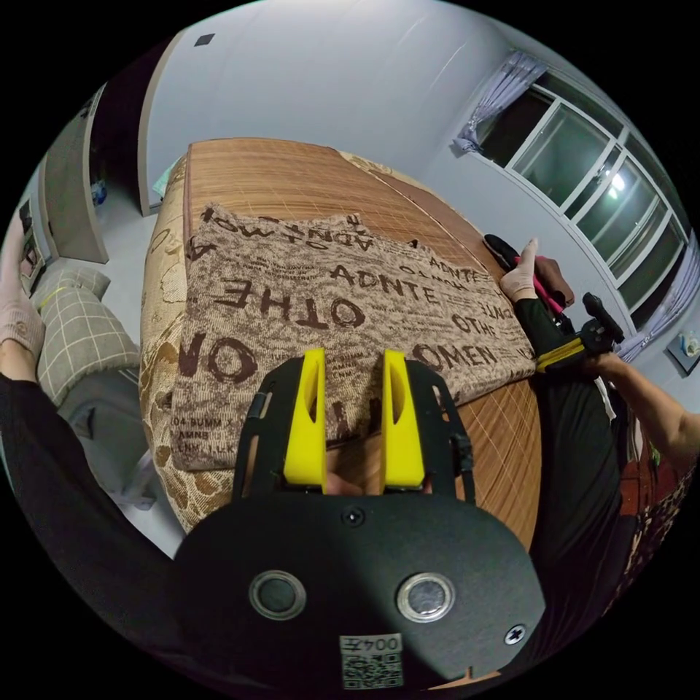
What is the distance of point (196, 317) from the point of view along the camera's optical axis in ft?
0.529

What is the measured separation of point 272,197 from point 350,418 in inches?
21.24

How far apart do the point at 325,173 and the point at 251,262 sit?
2.490ft

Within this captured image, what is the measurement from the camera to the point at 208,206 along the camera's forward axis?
8.40 inches

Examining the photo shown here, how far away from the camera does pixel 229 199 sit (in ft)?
1.105

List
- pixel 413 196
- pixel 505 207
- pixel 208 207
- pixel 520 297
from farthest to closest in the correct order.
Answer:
1. pixel 505 207
2. pixel 413 196
3. pixel 520 297
4. pixel 208 207

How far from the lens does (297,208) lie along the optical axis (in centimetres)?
40.8

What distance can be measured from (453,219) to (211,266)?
1446mm

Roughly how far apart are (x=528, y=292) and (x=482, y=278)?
279mm

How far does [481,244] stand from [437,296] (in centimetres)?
110.1

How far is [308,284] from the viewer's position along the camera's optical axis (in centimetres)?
25.5

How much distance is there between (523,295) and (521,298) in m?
0.019

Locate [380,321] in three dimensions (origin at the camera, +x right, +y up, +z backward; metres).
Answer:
(0.038, 0.047, -0.275)

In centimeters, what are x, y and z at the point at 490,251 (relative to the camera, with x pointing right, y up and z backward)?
(87.9, 66.5, -103.5)

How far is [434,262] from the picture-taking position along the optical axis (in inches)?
18.90

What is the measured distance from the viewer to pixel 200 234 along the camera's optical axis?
0.197 metres

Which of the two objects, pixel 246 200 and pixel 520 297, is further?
pixel 520 297

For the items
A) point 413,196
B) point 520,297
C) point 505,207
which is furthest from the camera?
point 505,207

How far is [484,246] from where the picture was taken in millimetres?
1059

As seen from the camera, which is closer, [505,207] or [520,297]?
[520,297]

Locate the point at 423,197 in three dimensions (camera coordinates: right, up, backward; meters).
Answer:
(0.467, 1.038, -1.071)

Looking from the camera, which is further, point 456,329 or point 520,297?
point 520,297

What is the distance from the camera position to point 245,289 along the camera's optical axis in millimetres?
207
